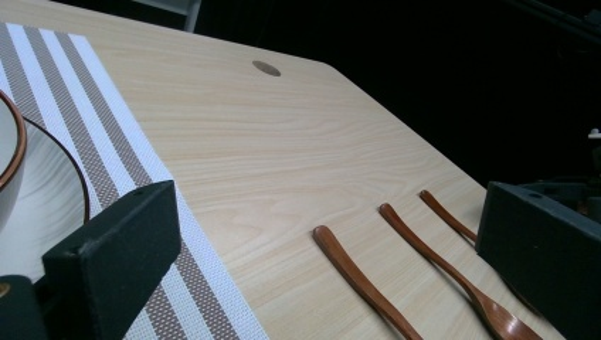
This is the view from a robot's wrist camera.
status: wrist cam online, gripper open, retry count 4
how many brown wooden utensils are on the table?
There are three brown wooden utensils on the table.
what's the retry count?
The retry count is 4.
depth from camera for the saucer located at (x=48, y=197)
Report lengths in m.
I'd estimate 0.145m.
Report the depth difference of the spoon handles located at (x=362, y=276) with respect to point (x=158, y=242). Report lengths in m.
Something like 0.147m.
Please estimate how far point (x=209, y=200) lies from the saucer located at (x=48, y=197). Report lengths in m.
Around 0.095m, point to point.
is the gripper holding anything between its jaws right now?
No, the gripper isn't holding anything.
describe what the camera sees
A light wood-grain table with a striped placemat holding white dishware on the left and brown wooden utensils on the right, seen between two dark gripper jaws.
Depth to point (x=41, y=142), please. Report lengths in m.
Its depth is about 0.158m.
